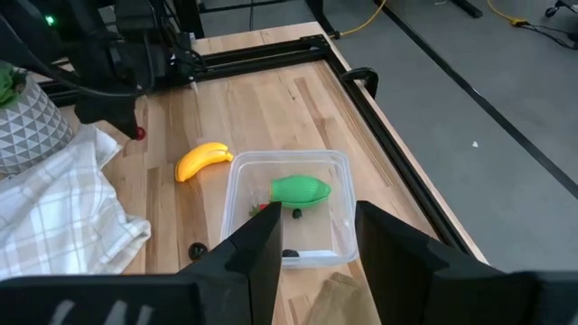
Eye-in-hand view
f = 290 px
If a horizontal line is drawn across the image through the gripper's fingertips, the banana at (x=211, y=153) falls above it.
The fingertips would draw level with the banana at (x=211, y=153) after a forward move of 36.7 centimeters.
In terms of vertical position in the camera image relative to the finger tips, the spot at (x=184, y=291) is further down.
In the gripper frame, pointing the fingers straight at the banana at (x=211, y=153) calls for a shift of 15.0 centimeters left and 10.1 centimeters down.
